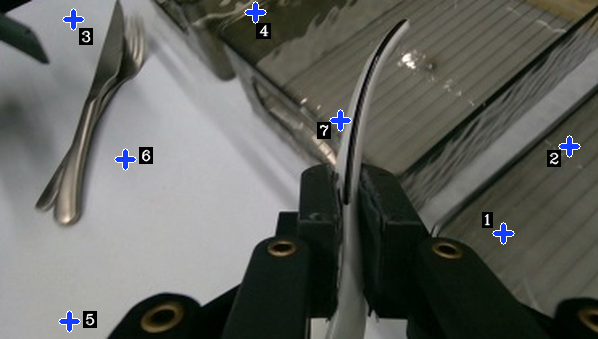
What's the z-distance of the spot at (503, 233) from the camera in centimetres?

Its depth is about 20.1cm.

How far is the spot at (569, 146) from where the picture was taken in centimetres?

22.0cm, roughly.

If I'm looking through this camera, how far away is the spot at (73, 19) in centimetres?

It's roughly 39.6cm from the lens.

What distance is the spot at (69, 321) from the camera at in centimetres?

It's 22.3cm away.

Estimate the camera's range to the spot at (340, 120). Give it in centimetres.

The depth is 26.1cm.

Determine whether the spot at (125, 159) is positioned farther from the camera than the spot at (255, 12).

yes

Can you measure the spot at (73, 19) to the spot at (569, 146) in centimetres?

Straight line: 48.8cm.

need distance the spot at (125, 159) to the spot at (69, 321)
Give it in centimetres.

They're about 12.0cm apart.

